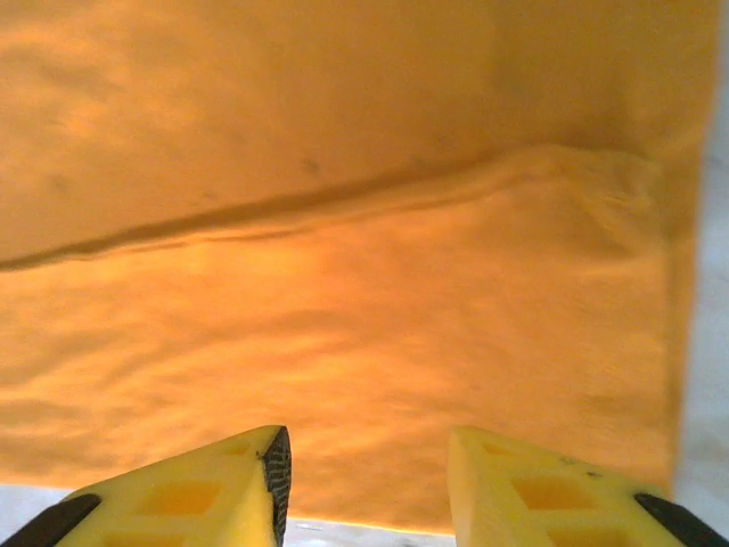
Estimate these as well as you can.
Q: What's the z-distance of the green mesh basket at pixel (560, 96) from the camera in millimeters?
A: Not visible.
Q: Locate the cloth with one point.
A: (341, 285)
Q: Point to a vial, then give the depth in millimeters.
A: No vial in view.
